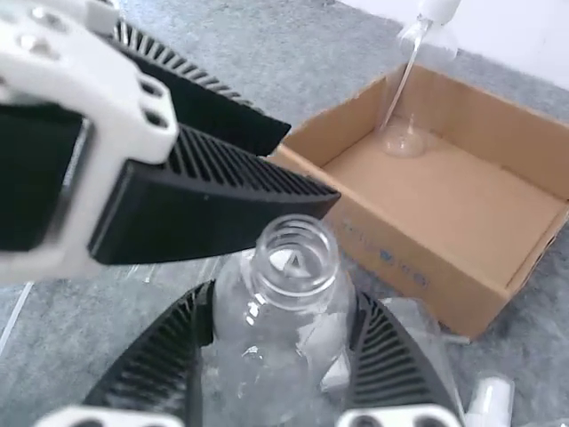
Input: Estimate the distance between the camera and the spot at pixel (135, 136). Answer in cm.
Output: 7.1
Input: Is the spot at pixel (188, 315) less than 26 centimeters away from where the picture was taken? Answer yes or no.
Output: Yes.
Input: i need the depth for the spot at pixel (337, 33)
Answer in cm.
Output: 47.8
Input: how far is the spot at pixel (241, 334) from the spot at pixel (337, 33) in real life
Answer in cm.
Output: 44.5
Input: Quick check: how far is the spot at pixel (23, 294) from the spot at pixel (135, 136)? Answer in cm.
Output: 23.1
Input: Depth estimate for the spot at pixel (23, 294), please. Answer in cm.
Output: 24.6
